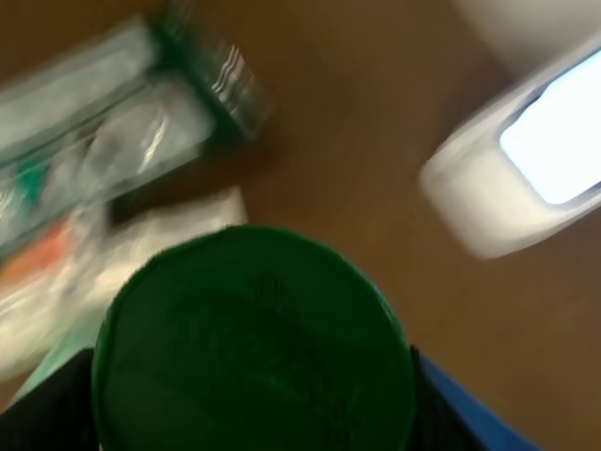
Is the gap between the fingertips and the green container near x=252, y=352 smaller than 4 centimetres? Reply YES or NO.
YES
